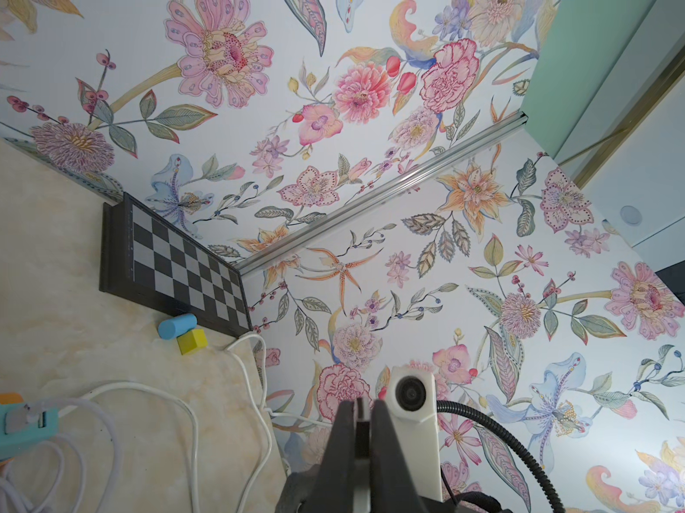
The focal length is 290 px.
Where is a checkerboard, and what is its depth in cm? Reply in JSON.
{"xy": [158, 269], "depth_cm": 46.2}
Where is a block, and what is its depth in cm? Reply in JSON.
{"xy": [193, 339], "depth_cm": 48.2}
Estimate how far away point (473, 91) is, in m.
0.718
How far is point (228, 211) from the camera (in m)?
0.670
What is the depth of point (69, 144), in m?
0.419
